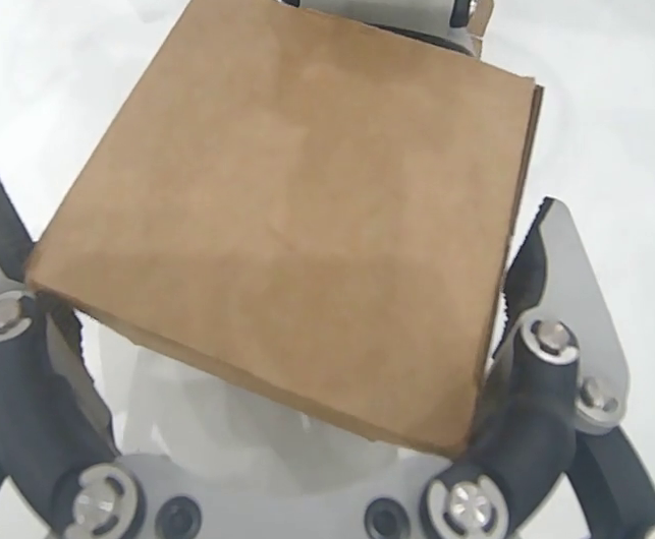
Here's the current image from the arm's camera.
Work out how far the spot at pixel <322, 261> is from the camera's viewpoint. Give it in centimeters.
9.1 cm.
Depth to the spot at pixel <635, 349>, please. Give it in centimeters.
17.4 cm.
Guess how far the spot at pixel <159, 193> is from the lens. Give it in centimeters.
8.8 cm.
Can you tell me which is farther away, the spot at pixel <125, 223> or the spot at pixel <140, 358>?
The spot at pixel <140, 358>.
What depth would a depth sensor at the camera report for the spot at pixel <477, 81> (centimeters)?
10.2 cm.
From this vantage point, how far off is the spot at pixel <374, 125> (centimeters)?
9.7 cm.
